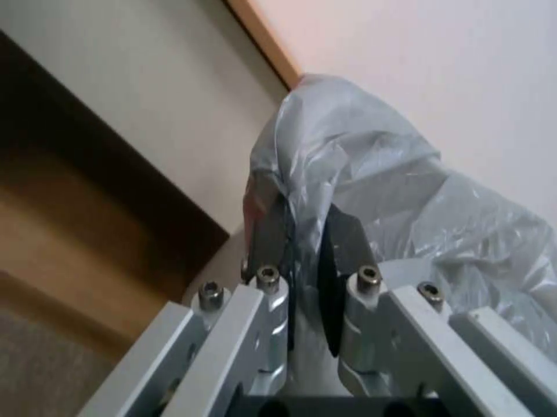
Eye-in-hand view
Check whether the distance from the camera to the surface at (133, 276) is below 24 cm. Nope.
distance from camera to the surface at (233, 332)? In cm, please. The surface at (233, 332) lies at roughly 7.3 cm from the camera.
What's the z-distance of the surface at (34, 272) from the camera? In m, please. The distance between the lens and the surface at (34, 272) is 0.384 m.
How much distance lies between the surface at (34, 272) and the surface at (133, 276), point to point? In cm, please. As the crow flies, the surface at (34, 272) to the surface at (133, 276) is 14.6 cm.
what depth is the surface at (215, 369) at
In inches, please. From the viewpoint of this photo, the surface at (215, 369) is 2.5 in away.
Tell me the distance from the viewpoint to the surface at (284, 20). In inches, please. From where the picture was taken, the surface at (284, 20) is about 21.8 in away.
